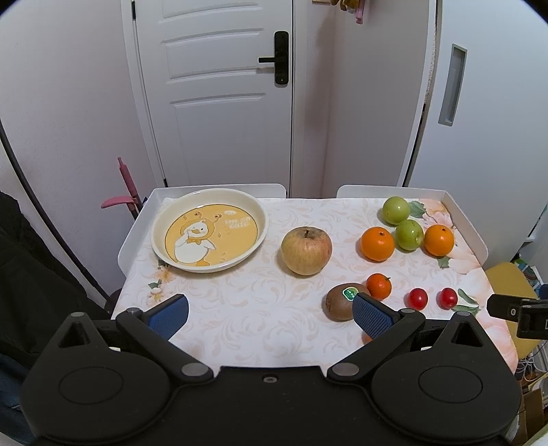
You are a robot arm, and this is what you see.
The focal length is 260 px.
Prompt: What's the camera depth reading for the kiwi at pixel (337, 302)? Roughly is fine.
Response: 31 cm.

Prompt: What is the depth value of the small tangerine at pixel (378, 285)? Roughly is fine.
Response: 33 cm.

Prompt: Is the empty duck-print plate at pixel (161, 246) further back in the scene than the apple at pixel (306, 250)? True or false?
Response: True.

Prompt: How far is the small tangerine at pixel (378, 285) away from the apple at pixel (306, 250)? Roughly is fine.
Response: 11 cm.

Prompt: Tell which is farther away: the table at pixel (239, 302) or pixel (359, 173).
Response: Pixel (359, 173).

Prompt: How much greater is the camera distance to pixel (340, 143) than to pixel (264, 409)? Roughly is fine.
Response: 100 cm.

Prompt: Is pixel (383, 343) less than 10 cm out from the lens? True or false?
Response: True.

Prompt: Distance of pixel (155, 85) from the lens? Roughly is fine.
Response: 105 cm.

